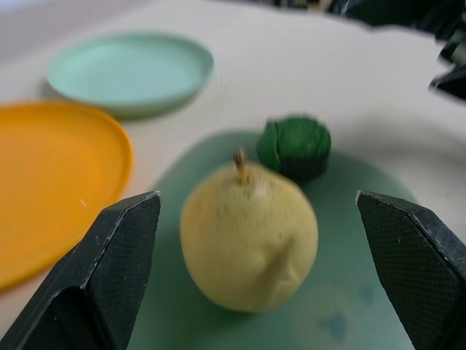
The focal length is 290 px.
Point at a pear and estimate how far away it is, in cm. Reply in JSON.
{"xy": [248, 231], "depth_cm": 11.8}
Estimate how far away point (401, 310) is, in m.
0.076
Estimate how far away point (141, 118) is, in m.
0.307
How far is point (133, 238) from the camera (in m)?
0.076
